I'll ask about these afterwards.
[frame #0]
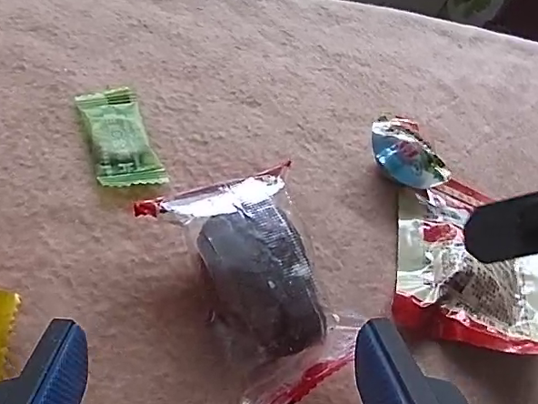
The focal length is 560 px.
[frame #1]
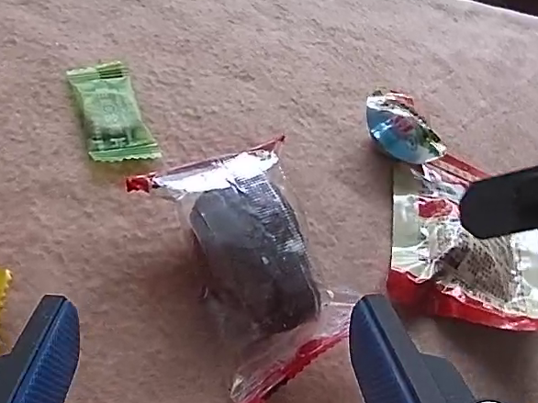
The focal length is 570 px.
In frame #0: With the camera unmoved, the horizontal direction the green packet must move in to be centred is right.
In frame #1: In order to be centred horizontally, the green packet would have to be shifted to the right.
